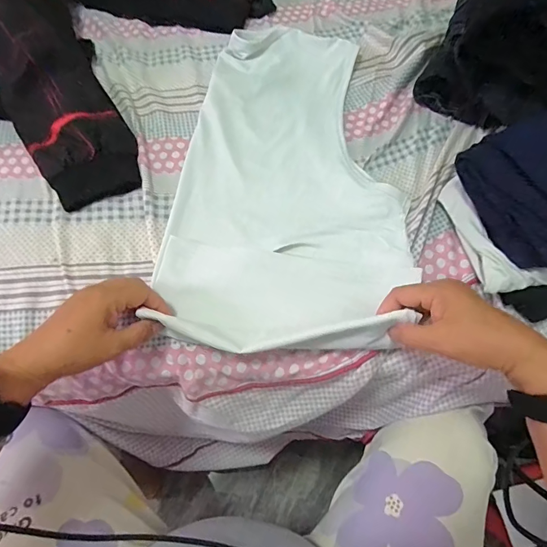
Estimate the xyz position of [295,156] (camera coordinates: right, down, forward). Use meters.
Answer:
(0.028, -0.147, 0.489)

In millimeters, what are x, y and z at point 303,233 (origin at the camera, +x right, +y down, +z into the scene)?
(34, -45, 440)

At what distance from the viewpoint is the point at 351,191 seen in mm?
461

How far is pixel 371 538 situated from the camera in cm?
39.6

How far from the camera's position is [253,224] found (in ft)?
1.462

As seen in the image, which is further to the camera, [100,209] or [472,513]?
[100,209]

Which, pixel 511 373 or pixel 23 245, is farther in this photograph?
pixel 23 245

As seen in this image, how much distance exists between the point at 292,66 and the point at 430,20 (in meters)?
0.243

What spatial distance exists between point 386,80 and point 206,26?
29.3cm

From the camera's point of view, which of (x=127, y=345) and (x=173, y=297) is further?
(x=173, y=297)

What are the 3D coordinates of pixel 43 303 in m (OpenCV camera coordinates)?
(-0.237, 0.031, 0.399)

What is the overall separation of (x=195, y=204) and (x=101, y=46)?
33.0 cm

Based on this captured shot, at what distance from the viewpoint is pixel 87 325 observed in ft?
1.054

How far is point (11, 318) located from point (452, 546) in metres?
0.490

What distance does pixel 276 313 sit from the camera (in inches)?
15.55

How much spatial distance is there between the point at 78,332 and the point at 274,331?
0.571 feet

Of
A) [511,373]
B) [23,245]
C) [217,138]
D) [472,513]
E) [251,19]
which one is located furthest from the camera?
[251,19]

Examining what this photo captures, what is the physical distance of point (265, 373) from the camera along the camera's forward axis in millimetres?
394

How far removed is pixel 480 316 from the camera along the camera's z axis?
0.971 feet

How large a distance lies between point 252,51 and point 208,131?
0.166 metres

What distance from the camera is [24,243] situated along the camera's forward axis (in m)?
0.426

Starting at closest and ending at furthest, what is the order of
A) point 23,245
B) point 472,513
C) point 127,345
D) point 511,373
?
point 511,373 < point 127,345 < point 472,513 < point 23,245

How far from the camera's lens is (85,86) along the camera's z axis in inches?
19.61
